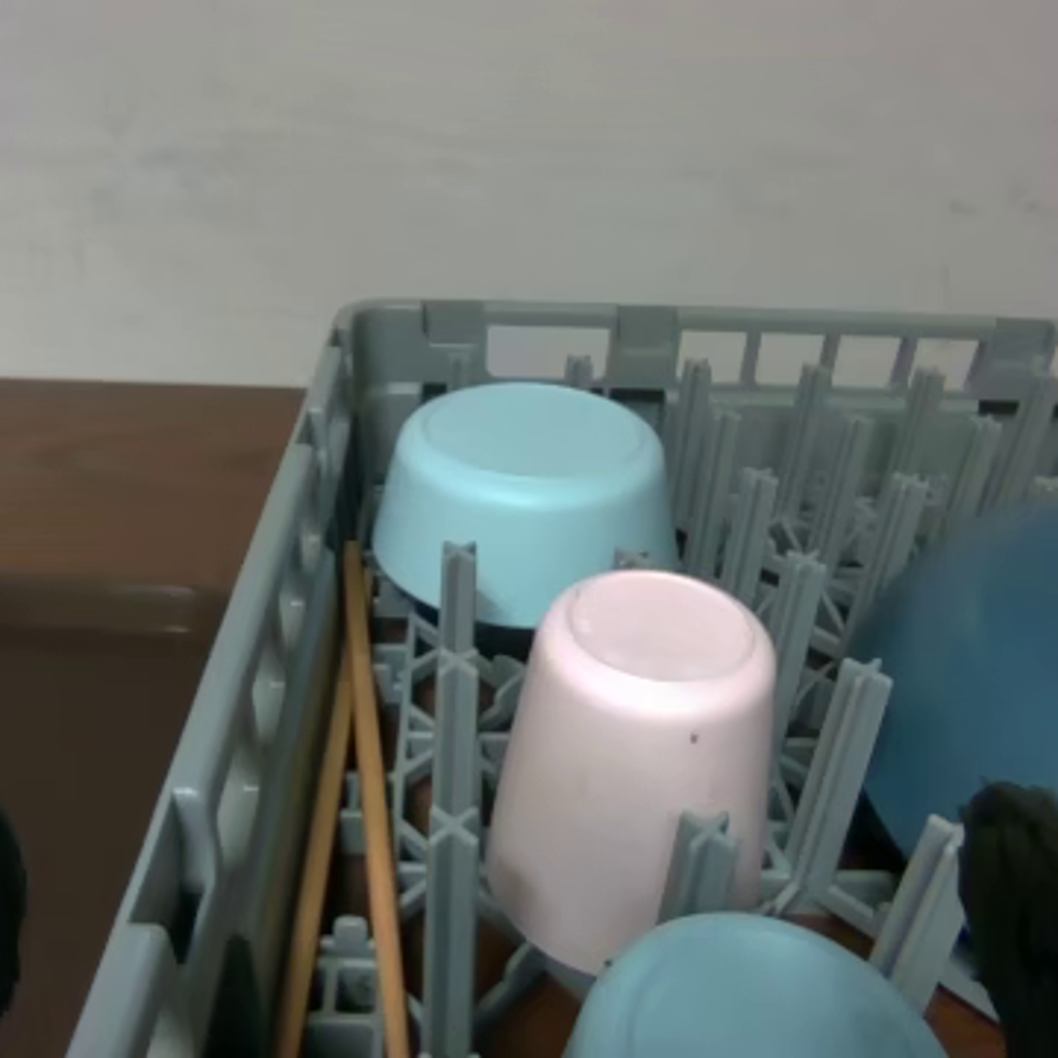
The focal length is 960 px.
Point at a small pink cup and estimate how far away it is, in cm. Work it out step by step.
Position in the image: (639, 747)
Edges: (507, 758), (764, 790)
Size in the image = sqrt((764 - 507)^2 + (790 - 758)^2) = 259 px
True size ≈ 6.1 cm
Distance from the camera = focal length * true size / size in the image = 960 * 6.1 / 259 = 22.6 cm
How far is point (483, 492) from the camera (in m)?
0.317
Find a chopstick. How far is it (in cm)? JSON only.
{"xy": [298, 965], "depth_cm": 24.3}
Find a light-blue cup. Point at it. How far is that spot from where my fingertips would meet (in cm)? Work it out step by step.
Where the fingertips would meet: pixel (468, 875), depth ≈ 9.5 cm
Light-blue cup: pixel (527, 480), depth ≈ 31.8 cm
Forward = object depth - fingertip depth = 31.8 - 9.5 = 22.3 cm
Right of the fingertips ≈ 1.9 cm
Down from the fingertips ≈ -4.9 cm
Distance = sqrt(forward^2 + right^2 + down^2) = sqrt(22.3^2 + 1.9^2 + (-4.9)^2) = 22.9 cm
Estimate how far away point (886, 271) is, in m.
0.579
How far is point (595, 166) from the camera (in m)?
0.553
